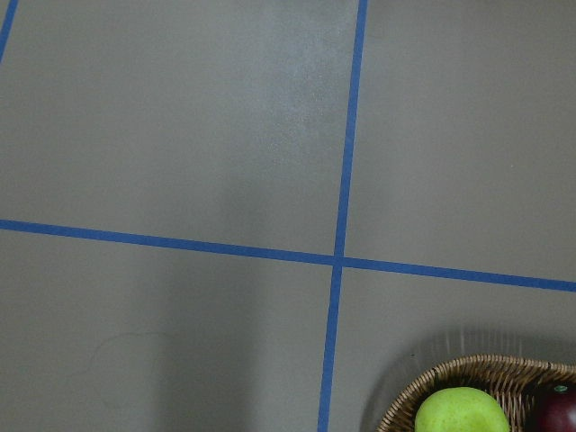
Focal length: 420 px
distance from camera to the surface at (x=304, y=351)?
Answer: Approximately 40.9 centimeters.
distance from camera to the surface at (x=272, y=328)?
Answer: Approximately 41.3 centimeters.
distance from camera to the surface at (x=156, y=375)?
Answer: Approximately 40.3 centimeters.
distance from camera to the surface at (x=520, y=179)?
Answer: Approximately 44.4 centimeters.
